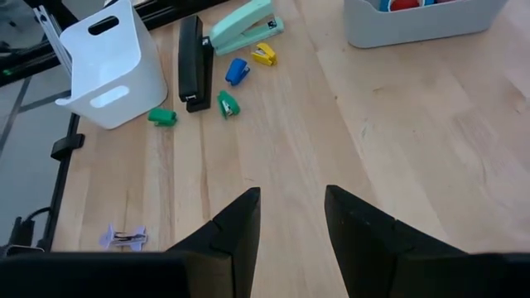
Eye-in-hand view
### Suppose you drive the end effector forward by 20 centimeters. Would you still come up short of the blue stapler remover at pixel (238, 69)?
Yes.

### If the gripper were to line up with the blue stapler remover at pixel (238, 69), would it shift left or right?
Left.

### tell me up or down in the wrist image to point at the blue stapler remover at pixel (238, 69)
Up.

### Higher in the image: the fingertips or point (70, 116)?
Point (70, 116).

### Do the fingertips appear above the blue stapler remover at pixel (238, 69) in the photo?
No.

